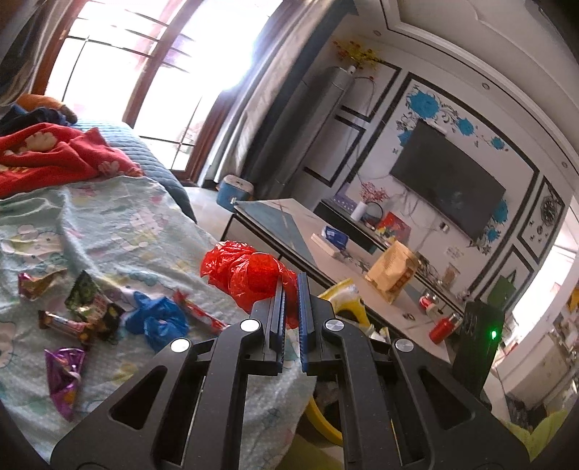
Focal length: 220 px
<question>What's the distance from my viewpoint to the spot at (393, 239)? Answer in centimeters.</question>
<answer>216.3</answer>
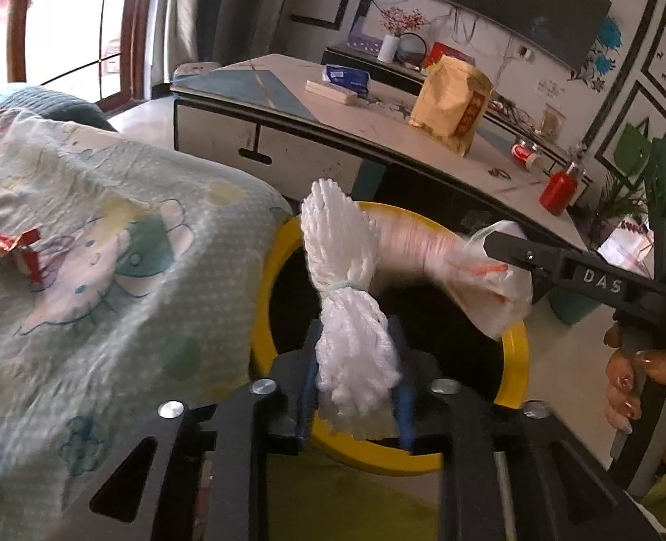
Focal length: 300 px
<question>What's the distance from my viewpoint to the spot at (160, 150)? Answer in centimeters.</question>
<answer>21.8</answer>
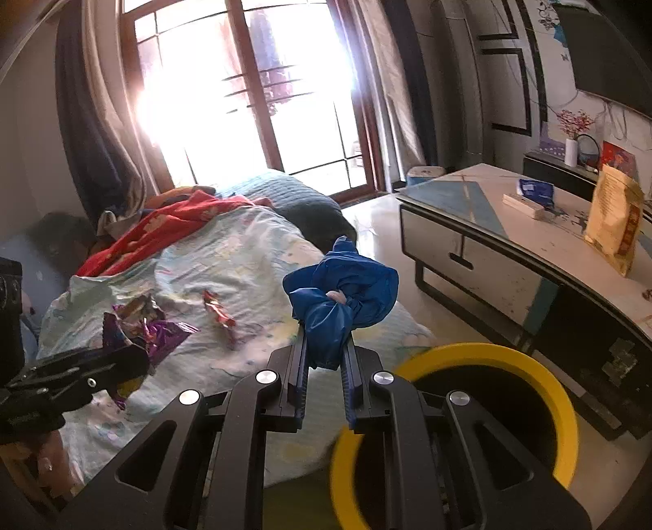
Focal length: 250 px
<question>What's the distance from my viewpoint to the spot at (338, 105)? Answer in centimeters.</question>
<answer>168.5</answer>
